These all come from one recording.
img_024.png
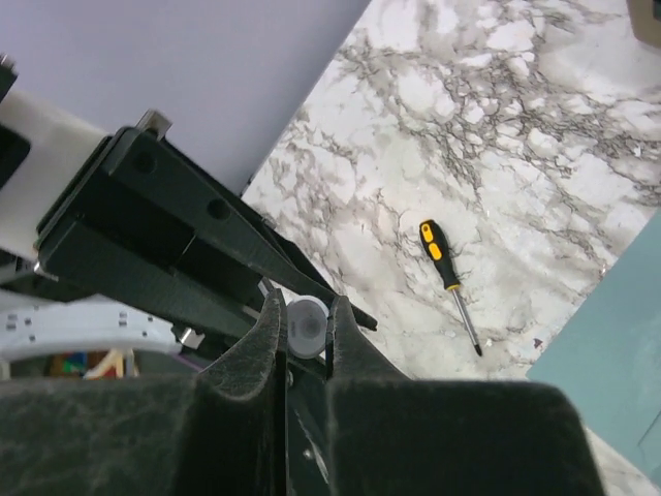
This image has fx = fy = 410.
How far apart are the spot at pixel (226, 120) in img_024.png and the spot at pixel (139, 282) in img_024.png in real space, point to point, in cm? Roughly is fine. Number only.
59
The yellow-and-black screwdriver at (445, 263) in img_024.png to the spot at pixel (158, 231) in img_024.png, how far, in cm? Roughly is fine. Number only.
34
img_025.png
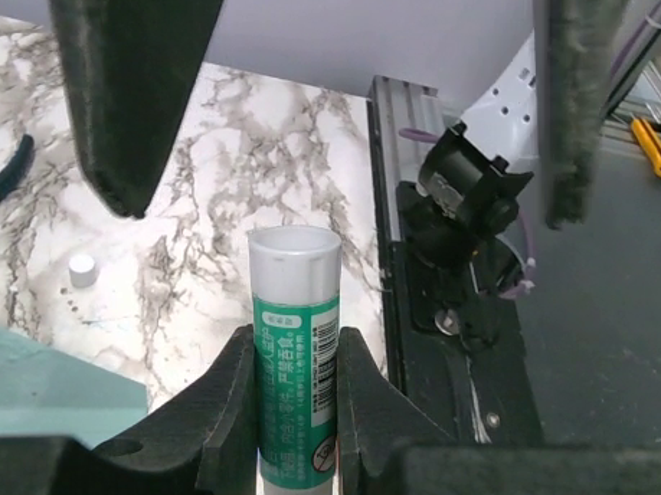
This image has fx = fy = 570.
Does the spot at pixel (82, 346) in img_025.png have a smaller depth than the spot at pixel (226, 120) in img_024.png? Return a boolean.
true
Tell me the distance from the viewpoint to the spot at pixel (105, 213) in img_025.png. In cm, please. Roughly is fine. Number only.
52
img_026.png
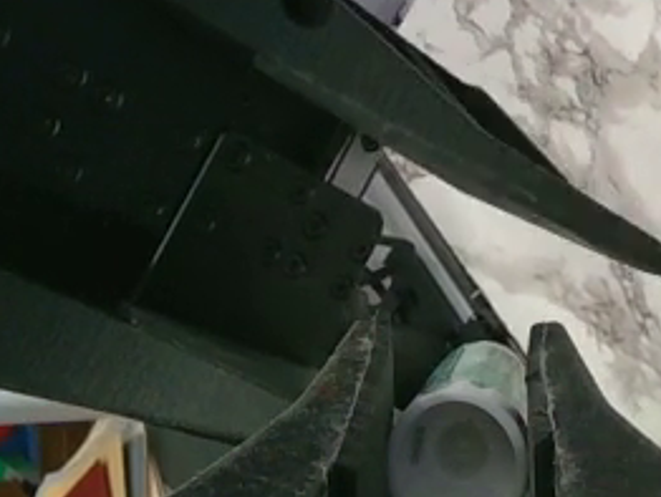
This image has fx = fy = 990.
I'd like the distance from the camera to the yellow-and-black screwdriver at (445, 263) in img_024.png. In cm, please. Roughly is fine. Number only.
44
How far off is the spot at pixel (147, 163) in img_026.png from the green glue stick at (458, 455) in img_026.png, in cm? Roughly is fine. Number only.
9
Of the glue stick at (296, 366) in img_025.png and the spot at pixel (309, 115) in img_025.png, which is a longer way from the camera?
spot at pixel (309, 115) in img_025.png
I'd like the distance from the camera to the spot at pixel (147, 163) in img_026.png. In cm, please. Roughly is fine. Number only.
19
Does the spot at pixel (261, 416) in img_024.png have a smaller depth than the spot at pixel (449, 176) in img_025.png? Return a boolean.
true
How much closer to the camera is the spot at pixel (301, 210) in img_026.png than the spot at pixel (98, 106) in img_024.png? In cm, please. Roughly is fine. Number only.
38
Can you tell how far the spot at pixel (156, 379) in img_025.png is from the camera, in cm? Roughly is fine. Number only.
43
